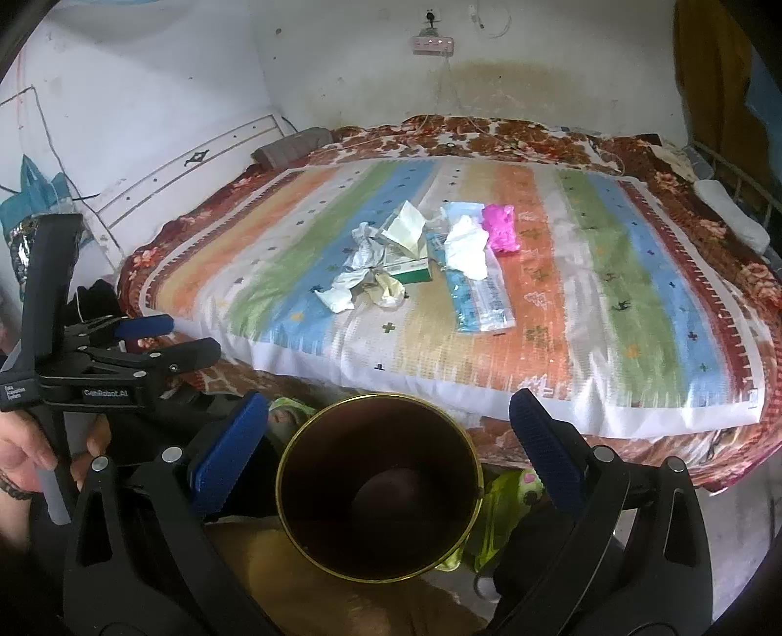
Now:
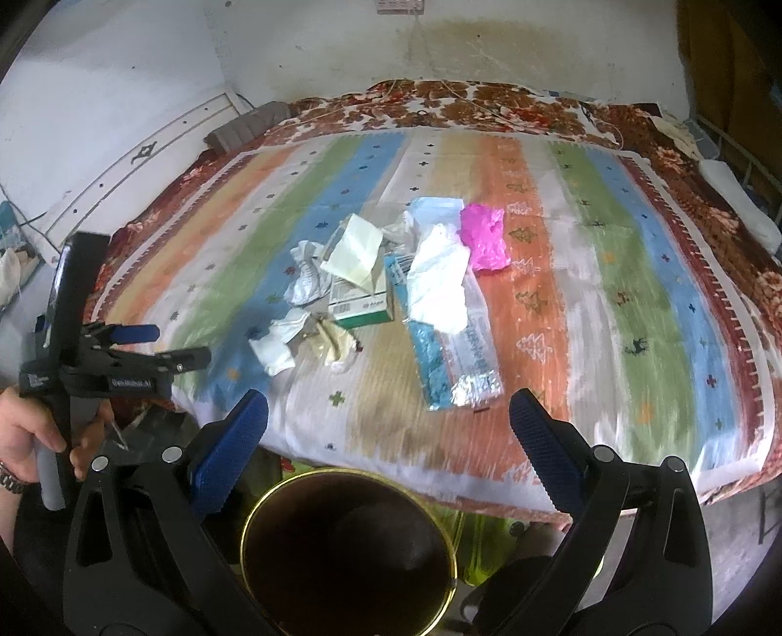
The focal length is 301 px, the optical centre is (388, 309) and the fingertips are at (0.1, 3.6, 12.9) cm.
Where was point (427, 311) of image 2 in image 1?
[459, 263]
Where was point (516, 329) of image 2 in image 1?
[523, 288]
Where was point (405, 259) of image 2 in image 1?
[442, 235]
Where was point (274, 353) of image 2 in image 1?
[338, 297]
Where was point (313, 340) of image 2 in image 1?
[370, 289]
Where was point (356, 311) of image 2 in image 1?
[405, 269]
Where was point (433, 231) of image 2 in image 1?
[462, 218]
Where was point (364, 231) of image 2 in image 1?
[414, 212]
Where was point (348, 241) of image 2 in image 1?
[402, 218]
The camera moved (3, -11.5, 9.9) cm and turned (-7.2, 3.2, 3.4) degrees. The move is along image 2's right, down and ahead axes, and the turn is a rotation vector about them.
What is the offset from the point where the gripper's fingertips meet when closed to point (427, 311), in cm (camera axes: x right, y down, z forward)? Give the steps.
In image 1: (459, 263)
Lens distortion: small
Corrected for the turn = (459, 263) rotated by (7.2, -3.2, -3.4) degrees = (439, 220)
Disparity in y = 220 - 311 = -91 px
Pixels from centre = 220 - 309 = -89 px
Depth = (focal length * move down - pixels from centre * move ahead) / disparity = (301 * (-11.5) - (-89) * 9.9) / (-91) = (-3461.5 - (-881.1)) / (-91) = -2580.4 / (-91) = 28.4 cm
Right of the camera = (x - centre x) * depth / focal length = (427 - 388) * 28.4 / 301 = 3.7 cm
Down from the camera = (y - centre y) * depth / focal length = (311 - 309) * 28.4 / 301 = 0.2 cm
From the fingertips = (right, down, depth) - fingertips = (3.7, 0.2, 28.4) - (0.1, 3.6, 12.9) = (3.6, -3.4, 15.5) cm
Between the fingers? no
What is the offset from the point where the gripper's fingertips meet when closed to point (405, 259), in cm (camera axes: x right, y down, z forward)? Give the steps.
In image 1: (442, 235)
Lens distortion: small
Corrected for the turn = (442, 235) rotated by (7.2, -3.2, -3.4) degrees = (421, 191)
Disparity in y = 191 - 259 = -68 px
Pixels from centre = 191 - 309 = -118 px
Depth = (focal length * move down - pixels from centre * move ahead) / disparity = (301 * (-11.5) - (-118) * 9.9) / (-68) = (-3461.5 - (-1168.2)) / (-68) = -2293.3 / (-68) = 33.7 cm
Right of the camera = (x - centre x) * depth / focal length = (405 - 388) * 33.7 / 301 = 1.9 cm
Down from the camera = (y - centre y) * depth / focal length = (259 - 309) * 33.7 / 301 = -5.6 cm
From the fingertips = (right, down, depth) - fingertips = (1.9, -5.6, 33.7) - (0.1, 3.6, 12.9) = (1.8, -9.2, 20.8) cm
Between the fingers? no
